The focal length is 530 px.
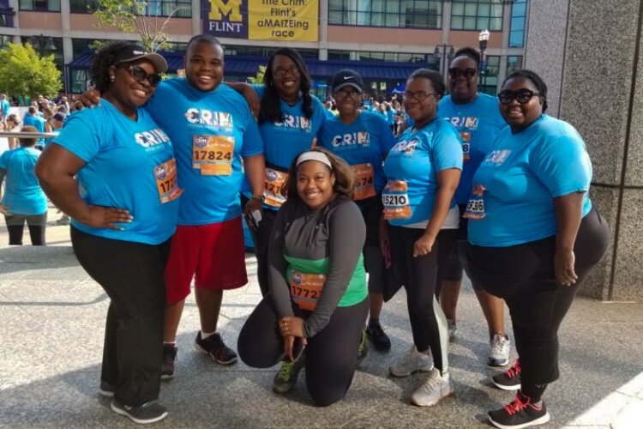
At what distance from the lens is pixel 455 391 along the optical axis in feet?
10.2

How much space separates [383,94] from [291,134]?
35505 mm

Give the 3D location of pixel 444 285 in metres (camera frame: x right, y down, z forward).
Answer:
(0.87, 0.50, 3.75)

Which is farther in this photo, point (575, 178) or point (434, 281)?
point (434, 281)

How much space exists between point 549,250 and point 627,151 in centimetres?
237

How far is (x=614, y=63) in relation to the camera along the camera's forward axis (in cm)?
429

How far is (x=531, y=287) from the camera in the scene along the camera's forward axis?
2.58 metres

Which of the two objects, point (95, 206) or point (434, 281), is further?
point (434, 281)

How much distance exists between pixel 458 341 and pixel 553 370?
3.71 ft

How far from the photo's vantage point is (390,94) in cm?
3772

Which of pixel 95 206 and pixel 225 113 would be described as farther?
pixel 225 113

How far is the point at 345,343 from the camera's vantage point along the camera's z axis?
9.55 ft

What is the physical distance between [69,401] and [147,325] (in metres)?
0.75

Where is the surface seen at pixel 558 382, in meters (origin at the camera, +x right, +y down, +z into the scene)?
(1.42, 1.00, 3.20)

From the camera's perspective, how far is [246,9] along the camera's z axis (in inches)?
1415

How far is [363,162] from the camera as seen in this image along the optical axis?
3492 millimetres

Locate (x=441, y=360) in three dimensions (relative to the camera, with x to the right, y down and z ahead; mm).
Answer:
(675, 819, 2988)

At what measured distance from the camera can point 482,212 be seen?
2.72m

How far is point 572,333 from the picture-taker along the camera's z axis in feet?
12.8

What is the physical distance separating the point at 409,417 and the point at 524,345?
71 cm

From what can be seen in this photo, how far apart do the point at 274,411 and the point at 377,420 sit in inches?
21.9

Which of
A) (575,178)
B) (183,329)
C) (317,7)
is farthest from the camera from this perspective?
(317,7)

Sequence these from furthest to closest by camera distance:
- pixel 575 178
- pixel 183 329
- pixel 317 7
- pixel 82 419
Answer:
pixel 317 7
pixel 183 329
pixel 82 419
pixel 575 178
